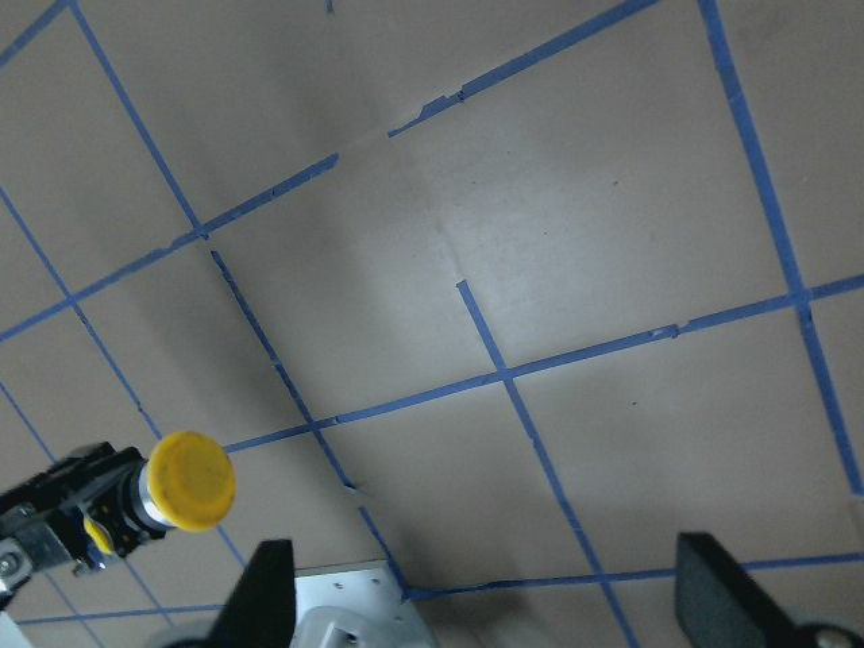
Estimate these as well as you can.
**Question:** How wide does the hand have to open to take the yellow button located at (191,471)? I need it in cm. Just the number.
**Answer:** 5.3

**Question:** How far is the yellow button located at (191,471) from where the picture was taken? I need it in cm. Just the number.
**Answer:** 34.6

